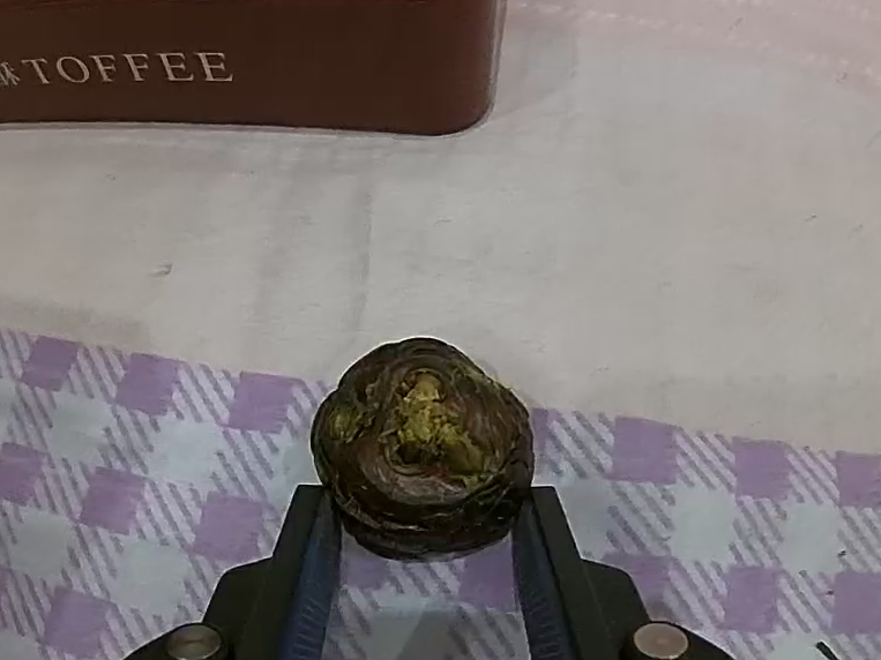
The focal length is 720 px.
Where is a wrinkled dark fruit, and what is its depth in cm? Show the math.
Pixel: (418, 441)
Edges: (398, 343), (451, 555)
Size in the image = sqrt((451 - 398)**2 + (555 - 343)**2) = 219 px
Physical size ~ 3.7 cm
Distance from the camera = focal length * physical size / size in the image = 720 * 3.7 / 219 = 12.2 cm
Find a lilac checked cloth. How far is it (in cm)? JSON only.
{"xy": [1, 451], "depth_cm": 13.6}
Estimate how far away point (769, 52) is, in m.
0.190
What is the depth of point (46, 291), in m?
0.154
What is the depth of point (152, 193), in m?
0.166
